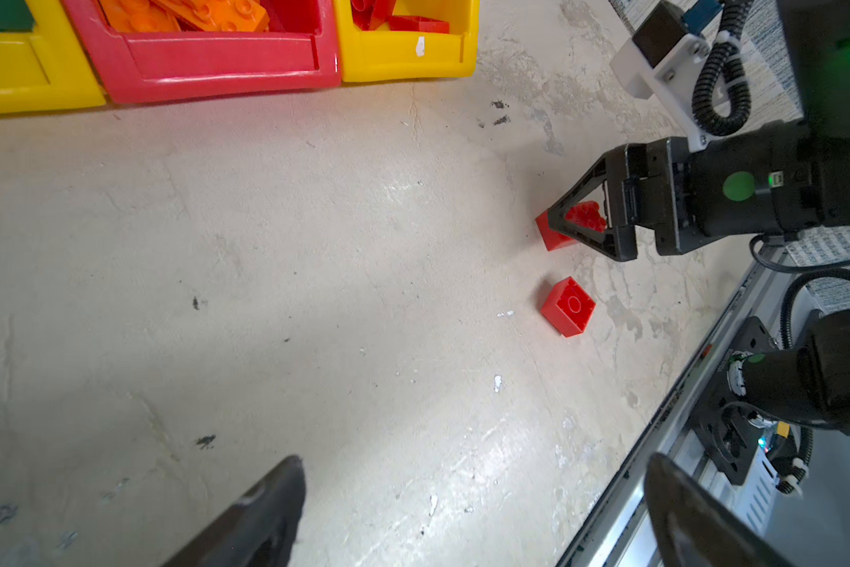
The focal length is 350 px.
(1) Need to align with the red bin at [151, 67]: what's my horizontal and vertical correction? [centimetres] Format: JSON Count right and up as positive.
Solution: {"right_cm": -16.2, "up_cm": 9.5}
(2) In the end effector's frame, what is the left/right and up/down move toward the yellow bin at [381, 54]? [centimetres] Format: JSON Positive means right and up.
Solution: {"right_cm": -6.2, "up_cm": 10.5}
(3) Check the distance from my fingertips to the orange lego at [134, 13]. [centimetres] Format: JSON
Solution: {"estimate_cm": 29.6}
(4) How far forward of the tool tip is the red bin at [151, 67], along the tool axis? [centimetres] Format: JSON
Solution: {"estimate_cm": 14.1}
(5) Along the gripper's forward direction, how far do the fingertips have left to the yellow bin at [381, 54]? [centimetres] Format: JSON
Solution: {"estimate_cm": 22.4}
